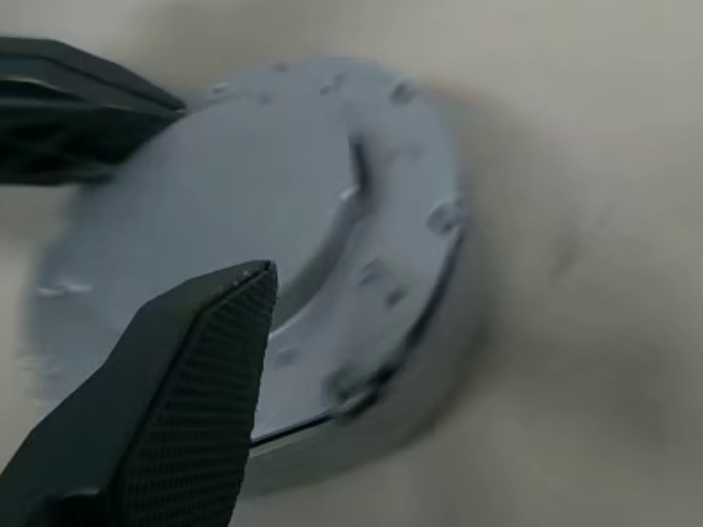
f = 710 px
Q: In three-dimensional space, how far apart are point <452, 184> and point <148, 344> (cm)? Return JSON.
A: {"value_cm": 7.4}
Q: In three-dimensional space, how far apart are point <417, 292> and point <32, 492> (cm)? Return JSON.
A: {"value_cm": 7.6}
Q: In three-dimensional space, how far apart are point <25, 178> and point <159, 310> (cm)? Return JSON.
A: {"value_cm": 10.1}
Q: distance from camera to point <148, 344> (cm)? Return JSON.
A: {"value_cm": 7.4}
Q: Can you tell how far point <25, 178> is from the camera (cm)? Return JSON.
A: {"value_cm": 16.4}
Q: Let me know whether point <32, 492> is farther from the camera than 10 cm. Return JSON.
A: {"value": false}
